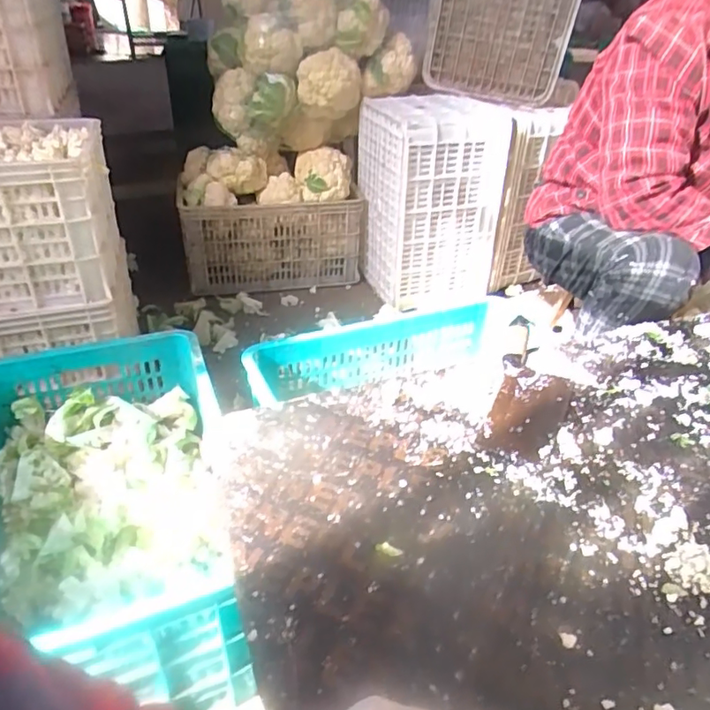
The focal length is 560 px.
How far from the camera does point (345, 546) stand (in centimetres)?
50.5

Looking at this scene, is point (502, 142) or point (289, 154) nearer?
point (502, 142)

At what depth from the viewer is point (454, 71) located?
5.220 ft

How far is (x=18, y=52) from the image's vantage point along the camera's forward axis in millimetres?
1139

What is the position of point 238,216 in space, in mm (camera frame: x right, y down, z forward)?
(-314, -374, 1528)

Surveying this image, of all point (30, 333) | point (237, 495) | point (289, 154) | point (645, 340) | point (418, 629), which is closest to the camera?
point (418, 629)

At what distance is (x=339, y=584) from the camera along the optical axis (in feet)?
1.551

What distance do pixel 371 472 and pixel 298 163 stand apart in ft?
4.527

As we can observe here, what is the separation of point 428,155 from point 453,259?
31.9cm

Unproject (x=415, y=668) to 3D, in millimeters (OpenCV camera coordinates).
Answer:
(45, 233, 419)

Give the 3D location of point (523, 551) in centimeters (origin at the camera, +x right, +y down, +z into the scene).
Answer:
(14.9, 17.4, 49.8)

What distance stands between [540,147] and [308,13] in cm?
71.5

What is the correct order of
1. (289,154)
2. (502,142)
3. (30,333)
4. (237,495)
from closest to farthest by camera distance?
(237,495) → (30,333) → (502,142) → (289,154)

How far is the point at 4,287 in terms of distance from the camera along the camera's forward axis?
3.217 ft

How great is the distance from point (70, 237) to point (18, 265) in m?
0.098

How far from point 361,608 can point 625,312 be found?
2.270 ft

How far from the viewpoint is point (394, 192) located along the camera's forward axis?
4.858 ft

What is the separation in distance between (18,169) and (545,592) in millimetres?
936

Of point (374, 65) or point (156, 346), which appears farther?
point (374, 65)

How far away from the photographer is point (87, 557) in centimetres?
83.1

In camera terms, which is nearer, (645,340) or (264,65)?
(645,340)

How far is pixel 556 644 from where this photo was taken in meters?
0.429

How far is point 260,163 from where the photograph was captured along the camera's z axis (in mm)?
1649
